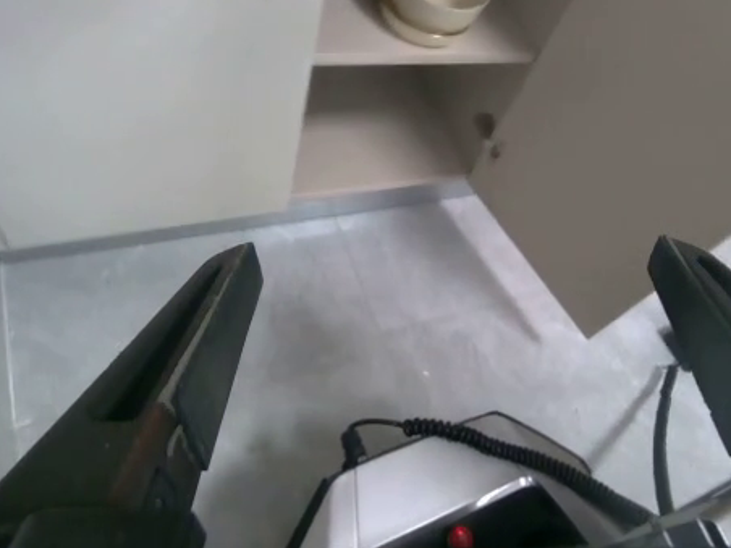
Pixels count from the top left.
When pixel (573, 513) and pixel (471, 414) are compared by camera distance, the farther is pixel (471, 414).
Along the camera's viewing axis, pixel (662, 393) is 102.6 cm out.
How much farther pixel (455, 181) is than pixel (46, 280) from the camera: 17.4 cm.
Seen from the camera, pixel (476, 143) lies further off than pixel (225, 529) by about 23.0 cm.
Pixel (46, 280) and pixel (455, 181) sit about 71.3 cm from each other.
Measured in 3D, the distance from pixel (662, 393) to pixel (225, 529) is 85.8 cm.
